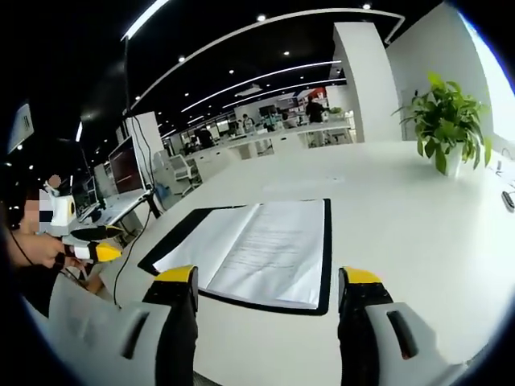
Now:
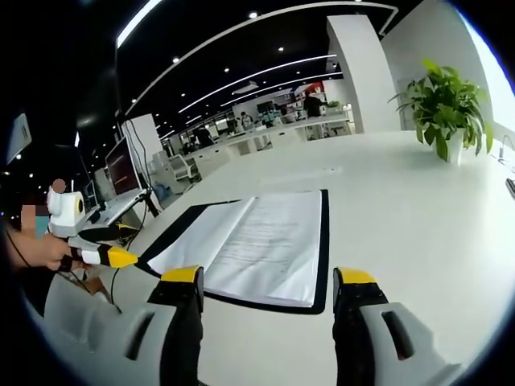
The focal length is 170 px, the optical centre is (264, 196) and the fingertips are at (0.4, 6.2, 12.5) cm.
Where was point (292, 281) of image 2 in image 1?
[299, 285]
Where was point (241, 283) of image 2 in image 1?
[249, 287]
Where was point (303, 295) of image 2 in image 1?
[309, 298]
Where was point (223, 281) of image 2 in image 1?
[232, 285]
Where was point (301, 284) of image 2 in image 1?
[307, 288]
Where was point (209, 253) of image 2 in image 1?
[216, 257]
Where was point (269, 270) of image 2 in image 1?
[277, 275]
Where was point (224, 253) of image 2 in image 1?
[231, 258]
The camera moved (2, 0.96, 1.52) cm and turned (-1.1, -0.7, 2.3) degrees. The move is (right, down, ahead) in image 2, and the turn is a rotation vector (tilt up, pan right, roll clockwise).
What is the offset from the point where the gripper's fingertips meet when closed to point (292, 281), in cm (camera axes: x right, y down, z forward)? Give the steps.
Same point in image 1: (299, 285)
Lens distortion: too large to triangulate
Depth by eye ≈ 20.2 cm
Right of the camera ≈ 3.7 cm
Down from the camera ≈ 11.1 cm
Offset = (right, down, depth) - fingertips = (3.7, 11.1, 20.2) - (0.4, 6.2, 12.5) = (3.3, 4.9, 7.7) cm
Between the fingers? no
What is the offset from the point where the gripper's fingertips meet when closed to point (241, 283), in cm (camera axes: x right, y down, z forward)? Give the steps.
Same point in image 1: (249, 287)
Lens distortion: too large to triangulate
Depth by eye ≈ 22.7 cm
Right of the camera ≈ -3.5 cm
Down from the camera ≈ 12.9 cm
Offset = (right, down, depth) - fingertips = (-3.5, 12.9, 22.7) - (0.4, 6.2, 12.5) = (-3.9, 6.7, 10.2) cm
Between the fingers? no
